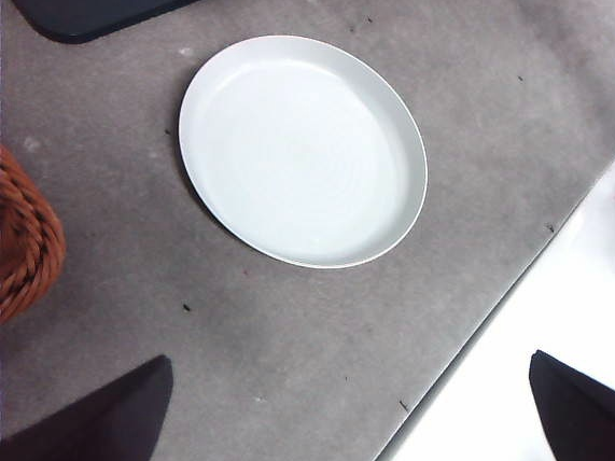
**Question:** Tell me the distance from the viewpoint to the plate seen at <404, 167>. Report lengths in cm. Tell me briefly.
**Answer:** Maybe 40 cm.

**Question:** how far sideways is the plate seen at <404, 167> from the tool tip
Report lengths in cm. Tell me briefly.
**Answer:** Just about 4 cm to the right.

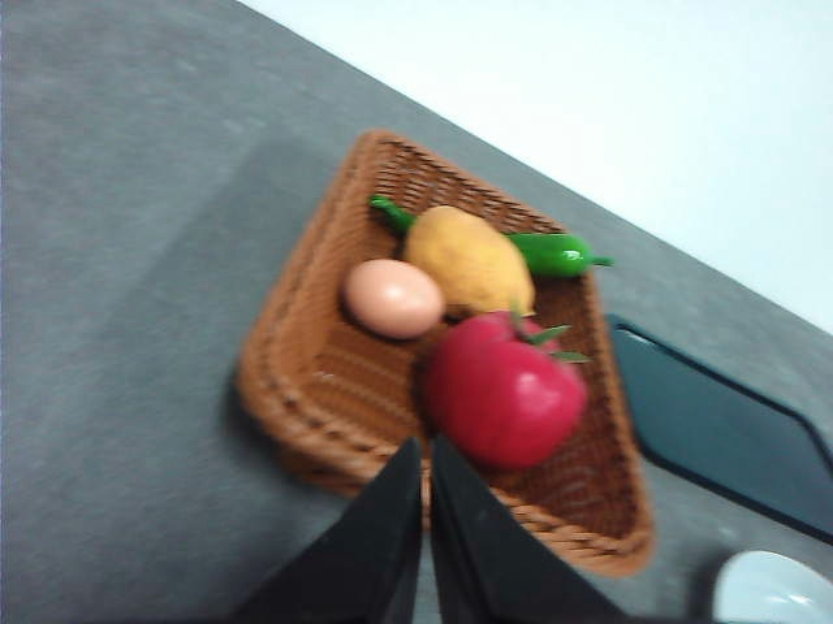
**Question:** Tell me the distance from the viewpoint to the tomato seen at <504, 394>. Report lengths in cm. Tell me briefly.
**Answer:** Maybe 27 cm.

**Question:** how far sideways is the tomato seen at <504, 394> from the tool tip
Report lengths in cm. Tell me briefly.
**Answer:** Just about 3 cm to the right.

